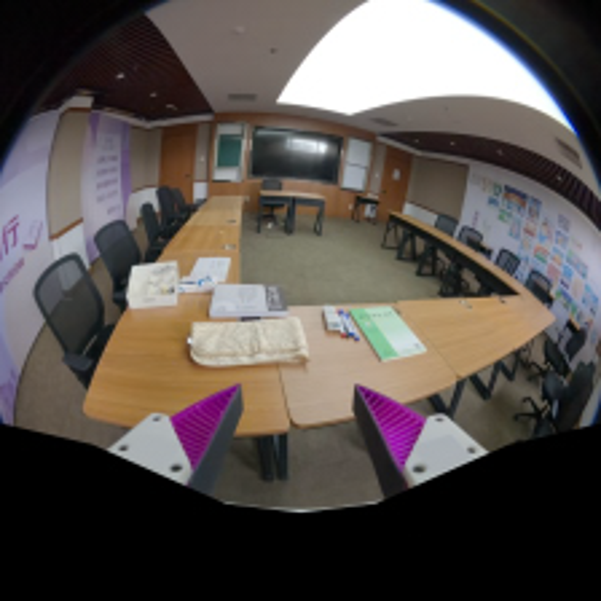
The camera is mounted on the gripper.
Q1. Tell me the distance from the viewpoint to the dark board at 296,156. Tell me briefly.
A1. 5070 mm, roughly.

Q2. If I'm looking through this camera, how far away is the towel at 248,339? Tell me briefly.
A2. 694 mm or so.

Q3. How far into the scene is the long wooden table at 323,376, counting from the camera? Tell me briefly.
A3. Maybe 637 mm.

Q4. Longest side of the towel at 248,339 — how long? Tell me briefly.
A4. It's about 350 mm long.

